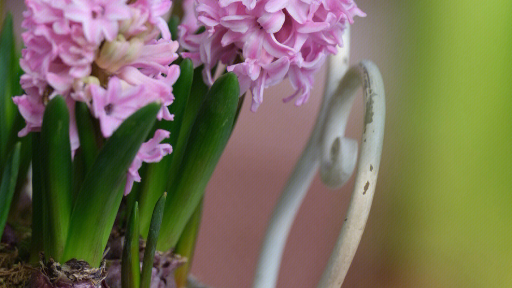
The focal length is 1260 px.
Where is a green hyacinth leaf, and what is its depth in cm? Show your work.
Location: (199, 156)
Edge pixels: (164, 250), (232, 74)
Size in pixels = sqrt((232 - 164)**2 + (250 - 74)**2) = 189 px
True size ~ 9.8 cm
Depth = focal length * true size / size in pixels = 1260 * 9.8 / 189 = 65.3 cm
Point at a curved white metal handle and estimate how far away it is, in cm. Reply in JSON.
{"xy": [333, 174], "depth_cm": 70.1}
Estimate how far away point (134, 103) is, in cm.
58.8
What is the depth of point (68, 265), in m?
0.613
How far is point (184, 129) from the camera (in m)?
0.677
